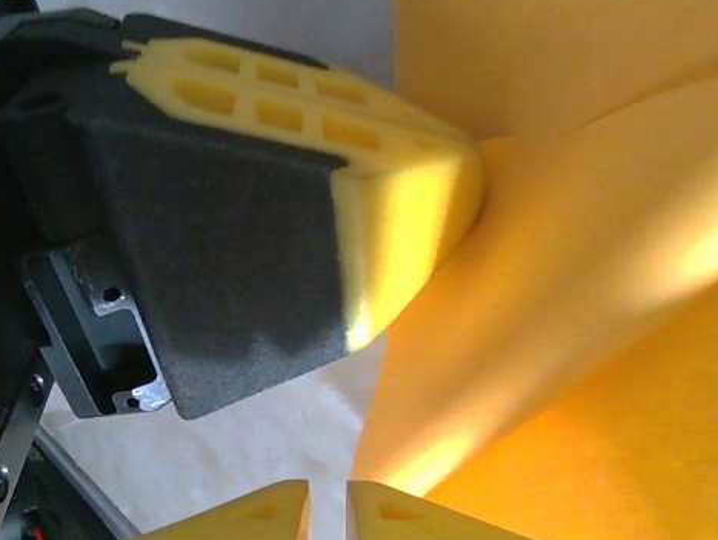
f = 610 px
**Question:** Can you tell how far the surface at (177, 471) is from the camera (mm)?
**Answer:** 226 millimetres.

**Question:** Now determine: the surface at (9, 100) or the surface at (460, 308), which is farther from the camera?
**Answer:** The surface at (460, 308).

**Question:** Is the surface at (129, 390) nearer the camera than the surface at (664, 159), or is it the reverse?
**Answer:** The surface at (664, 159).

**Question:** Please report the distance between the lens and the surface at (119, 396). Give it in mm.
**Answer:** 112 millimetres.

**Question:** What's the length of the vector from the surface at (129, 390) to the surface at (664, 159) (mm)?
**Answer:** 98 millimetres.

